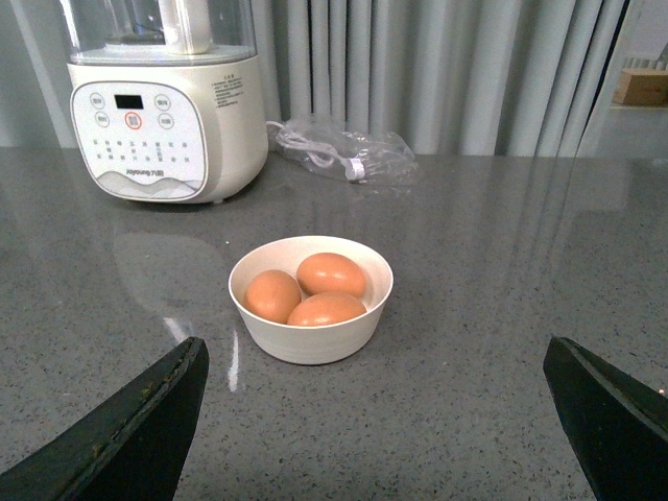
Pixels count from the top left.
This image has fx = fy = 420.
camera to the surface at (356, 370) distance pls 0.287 m, roughly.
Find the depth of the surface at (459, 109). About 0.708 m.
Less than 0.12 m between the lens and the surface at (514, 462)? True or false? false
Estimate the camera's range to the surface at (442, 71). Its depth is about 0.656 m.
What depth does the camera see the surface at (282, 158) at? I'd say 0.695 m.
Estimate depth: the surface at (407, 263). Looks like 0.409 m.
Roughly how far is the surface at (356, 370) from the surface at (247, 225) in the actual scene? Close to 0.249 m.
